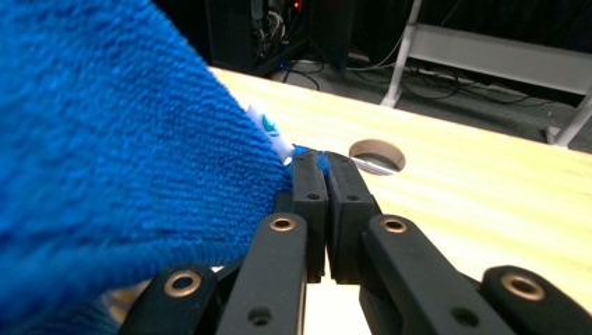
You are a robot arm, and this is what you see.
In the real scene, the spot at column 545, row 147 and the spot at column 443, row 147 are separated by 97 millimeters, point to point.
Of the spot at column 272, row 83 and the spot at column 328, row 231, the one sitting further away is the spot at column 272, row 83.
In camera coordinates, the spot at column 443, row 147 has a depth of 278 millimeters.
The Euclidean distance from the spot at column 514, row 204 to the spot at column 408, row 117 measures 126 millimeters.
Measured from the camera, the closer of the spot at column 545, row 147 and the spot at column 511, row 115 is the spot at column 545, row 147.
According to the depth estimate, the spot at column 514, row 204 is 229 millimeters from the camera.
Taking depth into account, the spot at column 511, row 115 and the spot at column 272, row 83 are 1579 millimeters apart.
